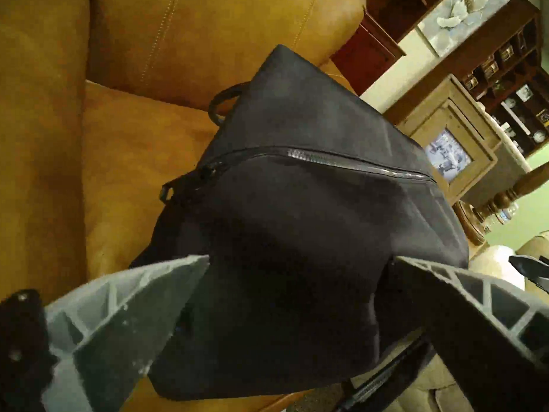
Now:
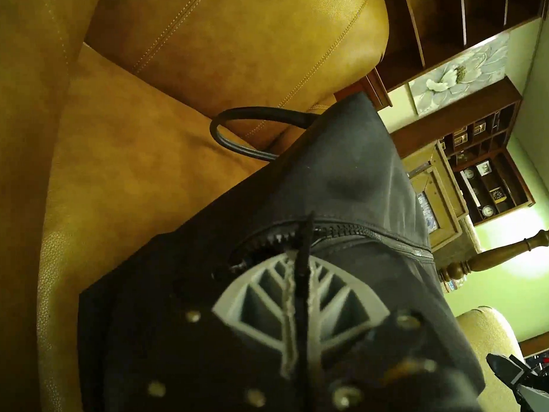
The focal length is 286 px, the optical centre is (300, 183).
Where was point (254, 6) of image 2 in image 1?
[219, 5]
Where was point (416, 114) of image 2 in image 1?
[438, 56]
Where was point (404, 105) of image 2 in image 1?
[421, 51]
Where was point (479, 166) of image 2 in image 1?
[519, 92]
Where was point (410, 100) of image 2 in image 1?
[426, 44]
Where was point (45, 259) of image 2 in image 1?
[95, 245]
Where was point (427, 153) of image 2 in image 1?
[444, 90]
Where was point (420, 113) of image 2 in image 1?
[441, 54]
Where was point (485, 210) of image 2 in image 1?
[537, 136]
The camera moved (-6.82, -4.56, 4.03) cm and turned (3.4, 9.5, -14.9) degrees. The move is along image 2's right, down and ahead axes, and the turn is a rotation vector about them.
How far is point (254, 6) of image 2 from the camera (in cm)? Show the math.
Match in image 1: (219, 5)
Lens distortion: too large to triangulate
Estimated depth ≈ 45.2 cm
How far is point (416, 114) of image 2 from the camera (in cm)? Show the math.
Match in image 1: (438, 56)
Lens distortion: too large to triangulate
Estimated depth ≈ 327.1 cm
